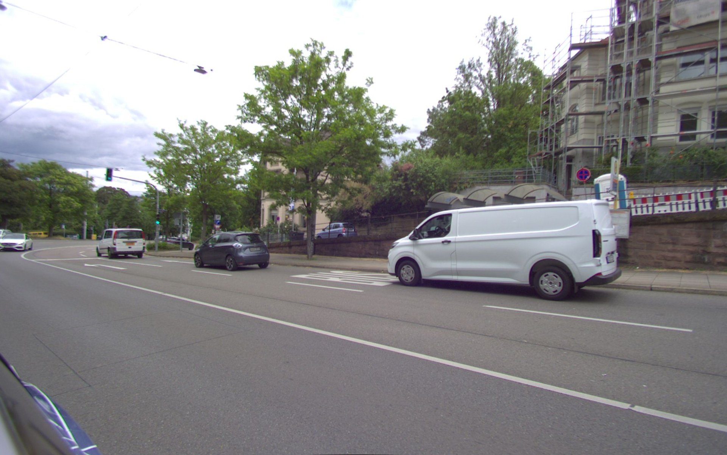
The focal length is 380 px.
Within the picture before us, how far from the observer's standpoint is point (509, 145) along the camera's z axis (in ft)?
101

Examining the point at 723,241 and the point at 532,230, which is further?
the point at 723,241

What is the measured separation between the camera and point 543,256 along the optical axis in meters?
7.64

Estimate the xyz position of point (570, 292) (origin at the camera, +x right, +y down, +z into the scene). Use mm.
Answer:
(4140, 1258, 7350)

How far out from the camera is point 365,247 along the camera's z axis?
19.5m

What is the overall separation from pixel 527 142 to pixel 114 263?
105 feet

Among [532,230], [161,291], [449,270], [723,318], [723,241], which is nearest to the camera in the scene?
[723,318]

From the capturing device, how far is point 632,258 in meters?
7.10

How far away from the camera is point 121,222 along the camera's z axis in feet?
259

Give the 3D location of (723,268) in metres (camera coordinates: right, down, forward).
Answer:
(10.32, 1.16, 10.66)

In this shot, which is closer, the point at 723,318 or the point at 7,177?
the point at 723,318

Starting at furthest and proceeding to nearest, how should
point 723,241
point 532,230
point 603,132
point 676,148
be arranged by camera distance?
point 603,132, point 676,148, point 723,241, point 532,230

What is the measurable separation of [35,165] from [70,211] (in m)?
11.5

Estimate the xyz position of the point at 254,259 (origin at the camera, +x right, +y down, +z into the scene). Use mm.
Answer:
(-3959, 1241, 14421)

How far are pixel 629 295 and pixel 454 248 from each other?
360cm

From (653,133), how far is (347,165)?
16077mm

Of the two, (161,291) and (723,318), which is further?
(161,291)

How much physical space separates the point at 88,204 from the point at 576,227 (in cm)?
7635

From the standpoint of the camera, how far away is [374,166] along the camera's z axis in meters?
21.6

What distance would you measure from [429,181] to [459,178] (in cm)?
200

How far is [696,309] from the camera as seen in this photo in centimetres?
639

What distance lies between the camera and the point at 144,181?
3549 cm

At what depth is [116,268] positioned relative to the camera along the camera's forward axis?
17.0m
